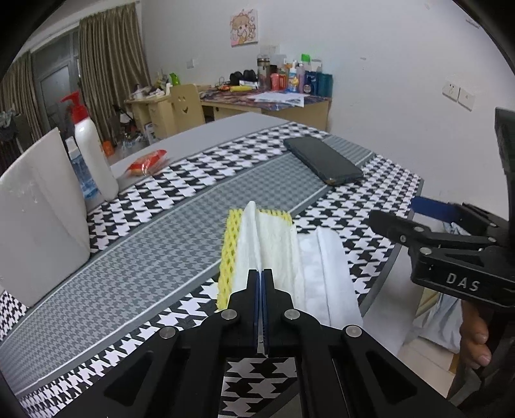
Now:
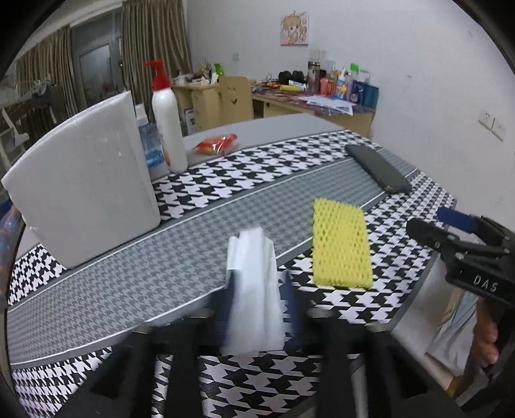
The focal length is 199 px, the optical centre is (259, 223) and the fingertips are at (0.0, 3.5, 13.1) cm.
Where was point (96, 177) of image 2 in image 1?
[25, 225]
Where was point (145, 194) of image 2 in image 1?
[66, 233]
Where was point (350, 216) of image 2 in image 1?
[271, 225]
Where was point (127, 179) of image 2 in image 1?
[48, 222]
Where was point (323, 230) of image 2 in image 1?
[232, 248]
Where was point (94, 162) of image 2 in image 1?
[19, 212]
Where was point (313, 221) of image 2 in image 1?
[224, 238]
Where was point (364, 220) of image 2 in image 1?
[292, 226]
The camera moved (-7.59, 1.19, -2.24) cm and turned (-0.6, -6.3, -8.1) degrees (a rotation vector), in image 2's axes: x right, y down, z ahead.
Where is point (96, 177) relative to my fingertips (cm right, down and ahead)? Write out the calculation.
In image 1: (25, 225)
Lens distortion: too large to triangulate
Depth by eye ≈ 14.1 cm
Right of the camera ≈ -15.8 cm
Down from the camera ≈ -4.5 cm
From the fingertips = (right, down, depth) - fingertips = (-15.8, -4.5, 14.1) - (0.0, 3.5, 13.1) = (-15.8, -8.0, 1.0) cm
Would the fingertips close on that exact spot? no
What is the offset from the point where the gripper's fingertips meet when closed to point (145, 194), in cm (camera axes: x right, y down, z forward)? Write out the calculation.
In image 1: (66, 233)
Lens distortion: too large to triangulate
Depth by eye ≈ 18.9 cm
Right of the camera ≈ -12.4 cm
Down from the camera ≈ -3.2 cm
From the fingertips = (right, down, depth) - fingertips = (-12.4, -3.2, 18.9) - (0.0, 3.5, 13.1) = (-12.4, -6.7, 5.8) cm
Would the fingertips close on that exact spot? no
